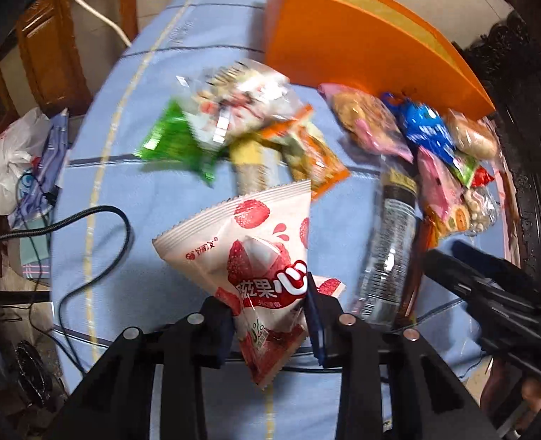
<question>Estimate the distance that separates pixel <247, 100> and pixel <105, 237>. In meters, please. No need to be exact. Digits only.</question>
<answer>0.18</answer>
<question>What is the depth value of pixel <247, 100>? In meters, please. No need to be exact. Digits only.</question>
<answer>0.16</answer>
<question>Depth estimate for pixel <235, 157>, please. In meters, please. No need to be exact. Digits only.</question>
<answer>0.19</answer>
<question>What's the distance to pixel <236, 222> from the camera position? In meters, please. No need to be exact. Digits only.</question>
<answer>0.09</answer>
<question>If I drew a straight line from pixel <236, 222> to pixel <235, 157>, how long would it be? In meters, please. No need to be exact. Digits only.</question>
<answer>0.11</answer>
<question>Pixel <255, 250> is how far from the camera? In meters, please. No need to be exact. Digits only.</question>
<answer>0.09</answer>
